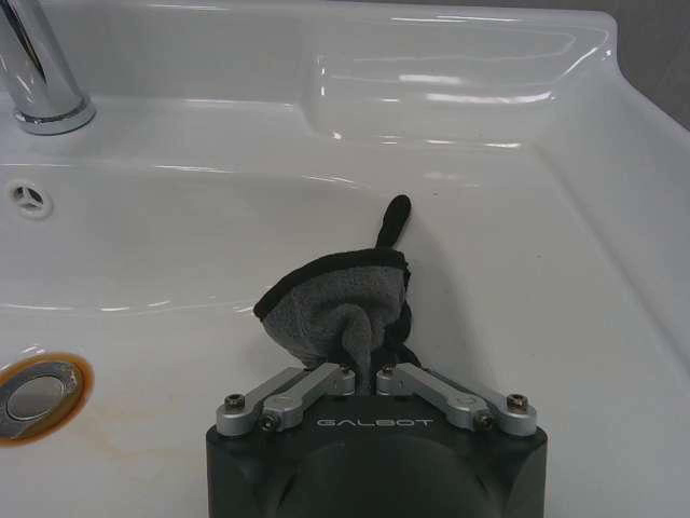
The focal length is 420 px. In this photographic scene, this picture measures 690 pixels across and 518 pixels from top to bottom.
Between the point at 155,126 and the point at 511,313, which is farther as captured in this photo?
the point at 155,126

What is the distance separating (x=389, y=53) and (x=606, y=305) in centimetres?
22.2

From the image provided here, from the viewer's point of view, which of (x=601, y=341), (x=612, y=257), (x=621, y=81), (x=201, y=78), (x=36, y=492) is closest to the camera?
(x=601, y=341)

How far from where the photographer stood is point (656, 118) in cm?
24.5

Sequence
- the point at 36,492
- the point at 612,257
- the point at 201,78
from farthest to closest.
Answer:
1. the point at 201,78
2. the point at 36,492
3. the point at 612,257

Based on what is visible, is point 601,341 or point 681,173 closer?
point 601,341

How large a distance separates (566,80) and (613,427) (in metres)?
0.25

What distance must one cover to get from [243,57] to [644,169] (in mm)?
272

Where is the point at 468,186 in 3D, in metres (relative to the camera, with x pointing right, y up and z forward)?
(0.082, 0.047, 0.263)

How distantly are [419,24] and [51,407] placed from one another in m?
0.37

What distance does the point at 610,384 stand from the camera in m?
0.17

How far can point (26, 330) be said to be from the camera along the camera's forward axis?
12.35 inches

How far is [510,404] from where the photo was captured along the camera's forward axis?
0.403 ft

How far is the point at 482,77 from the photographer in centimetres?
30.5

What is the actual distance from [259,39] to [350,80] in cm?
7.2

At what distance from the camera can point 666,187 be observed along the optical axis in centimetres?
21.4

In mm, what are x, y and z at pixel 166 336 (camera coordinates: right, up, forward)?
(-131, -58, 320)

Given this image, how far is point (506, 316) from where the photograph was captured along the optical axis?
0.19 metres

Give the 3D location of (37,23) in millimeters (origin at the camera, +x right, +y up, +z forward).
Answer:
(-187, 148, 260)

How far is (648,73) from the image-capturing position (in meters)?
0.35

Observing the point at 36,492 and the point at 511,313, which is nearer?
the point at 511,313

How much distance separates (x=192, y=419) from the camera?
28.5 centimetres

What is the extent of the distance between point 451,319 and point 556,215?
0.333 feet
